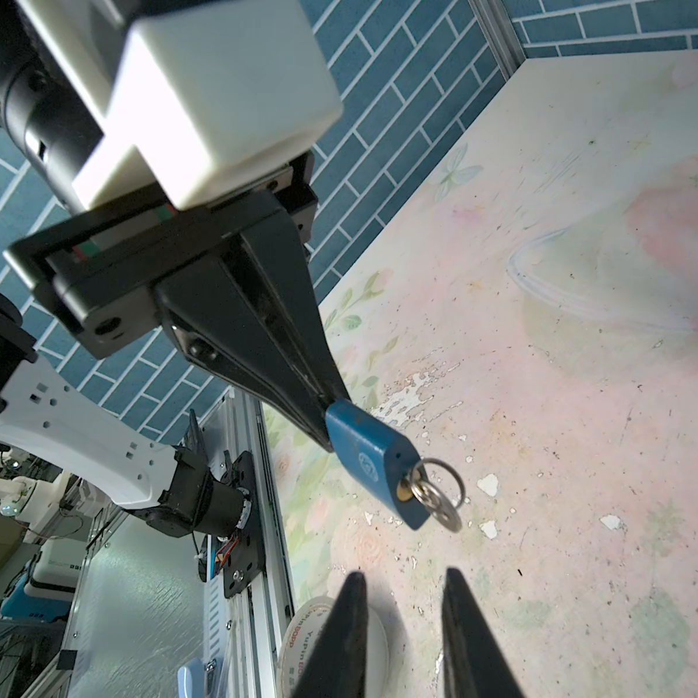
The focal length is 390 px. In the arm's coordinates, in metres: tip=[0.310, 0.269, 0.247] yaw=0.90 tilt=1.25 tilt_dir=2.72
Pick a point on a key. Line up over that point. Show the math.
Key: at (418, 490)
Going straight down, the gripper lands at: (626, 663)
Gap right in the picture ≈ 0.005 m (as if seen from straight overhead; perspective puts the point's pixel left of the landing spot)
Gap up in the picture ≈ 0.024 m
Picture right, in the arm's axes = (cos(yaw), sin(yaw)) = (cos(0.90), sin(0.90)) = (0.622, 0.783)
Picture up, in the arm's axes = (-sin(yaw), cos(yaw)) = (-0.783, 0.622)
Move = gap right * picture right + gap up * picture up = 0.005 * (0.622, 0.783) + 0.024 * (-0.783, 0.622) = (-0.016, 0.019) m
Target = tip + move = (0.310, 0.269) + (-0.016, 0.019) = (0.294, 0.288) m
Length of the move = sqrt((-0.016)^2 + 0.019^2) = 0.025 m
Lined up already (within 0.02 m)? 0.025 >= 0.02, so no
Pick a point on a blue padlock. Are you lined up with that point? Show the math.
Blue padlock: at (373, 463)
Going straight down, the gripper lands at: (626, 663)
Gap right in the picture ≈ -0.004 m
Gap up in the picture ≈ 0.030 m
Picture right, in the arm's axes = (cos(yaw), sin(yaw)) = (cos(0.90), sin(0.90)) = (0.622, 0.783)
Picture up, in the arm's axes = (-sin(yaw), cos(yaw)) = (-0.783, 0.622)
Move = gap right * picture right + gap up * picture up = -0.004 * (0.622, 0.783) + 0.030 * (-0.783, 0.622) = (-0.026, 0.016) m
Target = tip + move = (0.310, 0.269) + (-0.026, 0.016) = (0.284, 0.285) m
Length of the move = sqrt((-0.026)^2 + 0.016^2) = 0.031 m
Lined up (within 0.02 m)? 0.031 >= 0.02, so no
